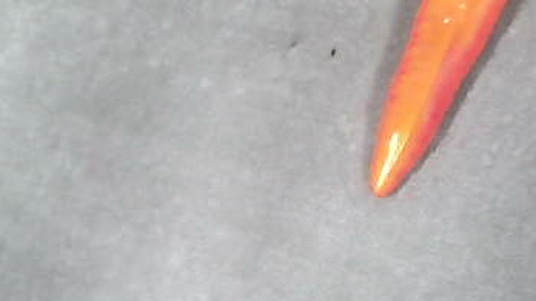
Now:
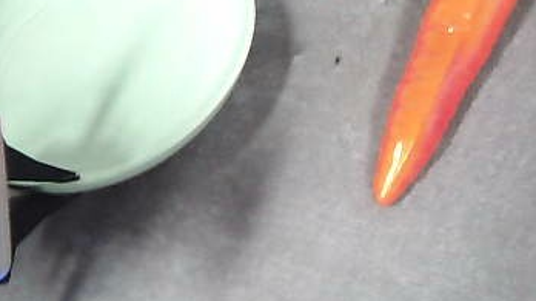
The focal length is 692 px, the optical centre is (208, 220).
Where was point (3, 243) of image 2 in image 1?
moved
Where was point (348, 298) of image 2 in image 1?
[345, 289]
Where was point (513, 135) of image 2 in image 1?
[509, 125]
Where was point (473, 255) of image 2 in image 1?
[469, 245]
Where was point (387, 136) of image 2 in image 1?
[383, 127]
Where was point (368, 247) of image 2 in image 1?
[365, 238]
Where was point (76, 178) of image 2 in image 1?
moved
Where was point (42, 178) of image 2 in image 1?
moved
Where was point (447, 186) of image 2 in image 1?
[443, 176]
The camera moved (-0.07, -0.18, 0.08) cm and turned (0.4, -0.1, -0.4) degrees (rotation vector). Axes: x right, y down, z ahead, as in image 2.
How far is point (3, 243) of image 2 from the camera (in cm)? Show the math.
In image 1: it moved, so can't triangulate
Estimated depth ≈ 24.6 cm
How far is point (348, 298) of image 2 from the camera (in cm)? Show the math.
In image 1: (345, 289)
Lens distortion: small
Without the rotation = (345, 289) rotated by (-0.4, 0.1, 0.4) degrees = (346, 295)
Disparity in y = 295 − 298 = -3 px, too small to triangulate
Estimated depth ≈ 34.0 cm
